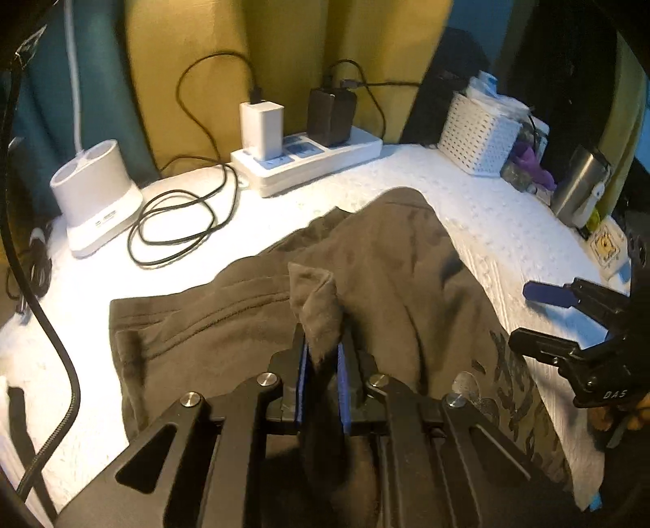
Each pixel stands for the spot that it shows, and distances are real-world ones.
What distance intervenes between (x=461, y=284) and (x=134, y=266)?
253 millimetres

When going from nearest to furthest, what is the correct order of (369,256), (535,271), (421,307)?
(421,307)
(369,256)
(535,271)

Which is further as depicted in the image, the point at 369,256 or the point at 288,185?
the point at 288,185

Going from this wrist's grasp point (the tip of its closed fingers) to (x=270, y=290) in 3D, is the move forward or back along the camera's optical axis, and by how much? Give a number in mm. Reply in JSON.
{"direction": "forward", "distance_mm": 20}

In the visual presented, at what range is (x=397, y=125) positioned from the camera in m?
0.319

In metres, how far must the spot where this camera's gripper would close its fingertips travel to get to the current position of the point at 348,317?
0.019

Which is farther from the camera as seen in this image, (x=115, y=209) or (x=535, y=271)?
(x=535, y=271)

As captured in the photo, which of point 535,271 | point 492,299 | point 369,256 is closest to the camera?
point 369,256

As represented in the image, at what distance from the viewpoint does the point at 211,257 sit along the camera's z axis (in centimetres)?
18.3

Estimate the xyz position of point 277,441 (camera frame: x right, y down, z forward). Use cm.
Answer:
(-2.1, 7.9, 9.3)

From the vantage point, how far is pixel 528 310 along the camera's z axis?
0.181 m

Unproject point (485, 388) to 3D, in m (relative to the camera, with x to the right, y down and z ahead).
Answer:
(0.095, 0.071, 0.110)

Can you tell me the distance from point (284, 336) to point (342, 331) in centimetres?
3.8

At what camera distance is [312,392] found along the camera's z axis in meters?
0.101

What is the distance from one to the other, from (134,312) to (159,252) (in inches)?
2.65

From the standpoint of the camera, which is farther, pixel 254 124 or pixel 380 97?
pixel 380 97

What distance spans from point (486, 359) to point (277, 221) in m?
0.196

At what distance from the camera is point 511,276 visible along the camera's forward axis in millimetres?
205

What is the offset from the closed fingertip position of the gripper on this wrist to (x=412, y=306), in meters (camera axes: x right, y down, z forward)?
(0.052, -0.012, 0.009)

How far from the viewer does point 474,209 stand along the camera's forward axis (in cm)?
26.7

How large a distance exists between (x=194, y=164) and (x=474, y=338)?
32.9cm

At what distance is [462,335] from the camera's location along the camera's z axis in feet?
0.437

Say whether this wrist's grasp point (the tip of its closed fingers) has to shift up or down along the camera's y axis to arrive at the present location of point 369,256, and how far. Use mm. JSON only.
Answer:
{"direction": "up", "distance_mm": 42}

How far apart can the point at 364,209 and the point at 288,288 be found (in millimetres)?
86

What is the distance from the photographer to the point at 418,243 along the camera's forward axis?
0.532ft

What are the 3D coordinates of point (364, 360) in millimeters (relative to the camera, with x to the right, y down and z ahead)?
(16, 37, 93)

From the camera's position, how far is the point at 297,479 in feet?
0.270
